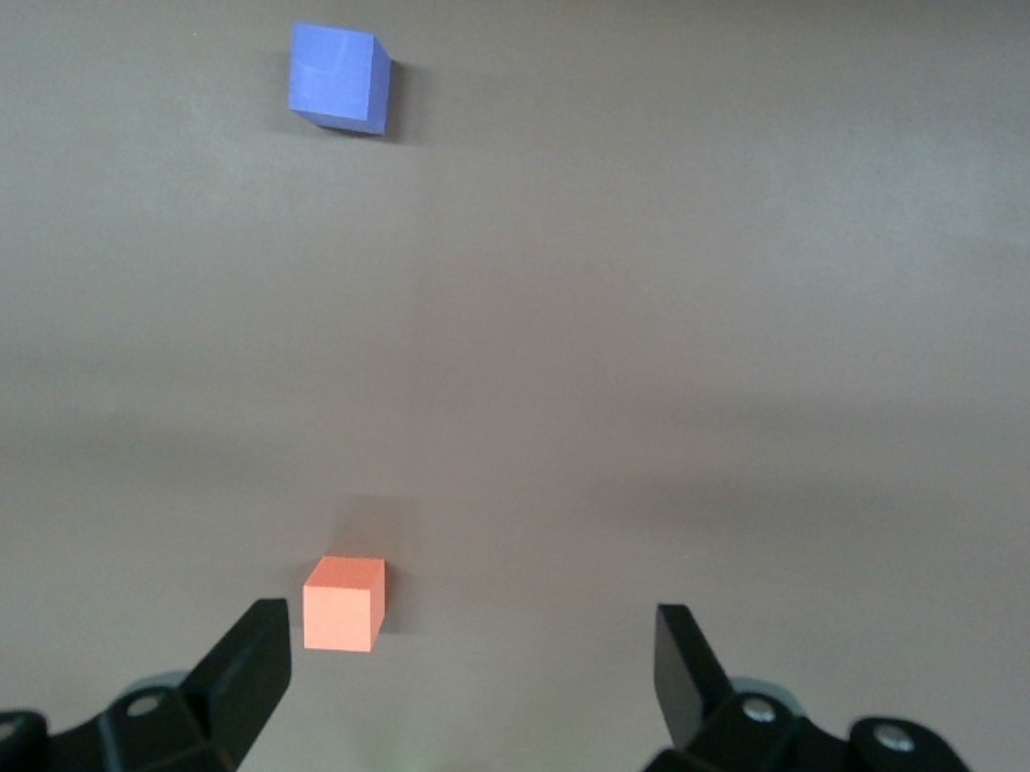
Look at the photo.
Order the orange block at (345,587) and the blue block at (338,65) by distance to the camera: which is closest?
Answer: the blue block
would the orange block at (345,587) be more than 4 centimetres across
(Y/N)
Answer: Y
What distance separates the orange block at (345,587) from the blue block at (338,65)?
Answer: 427 millimetres
